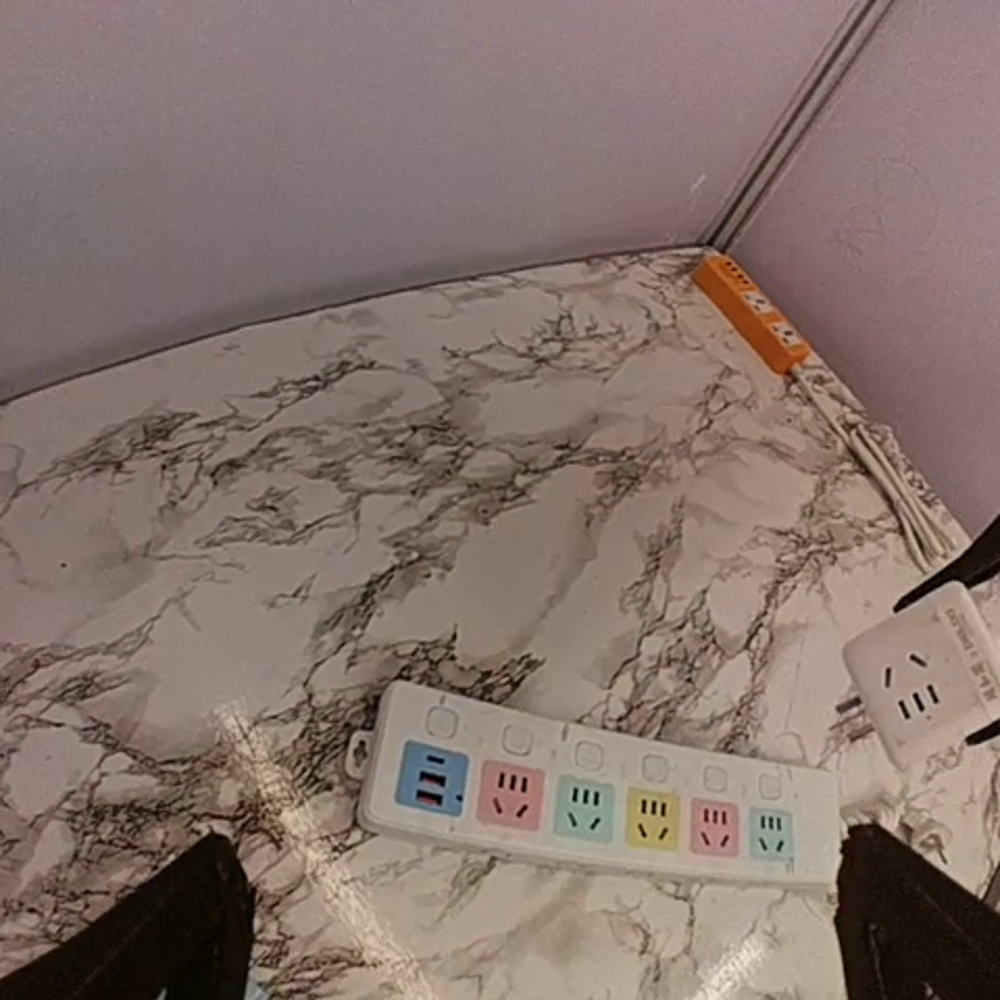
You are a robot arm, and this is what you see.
Question: Suppose the lens is sharp at the distance of the plug at (932, 678). Is the white power strip at (465, 771) blurry from being in front of the focus or behind the focus?
Answer: behind the focus

Question: As the wrist camera sees it, which direction, right or left, brings the gripper toward contact with the plug at (932, 678)?
Answer: right

Question: Would a leftward swipe starting at the white power strip at (465, 771), as seen by the camera, head toward the plug at (932, 678)?
Answer: no

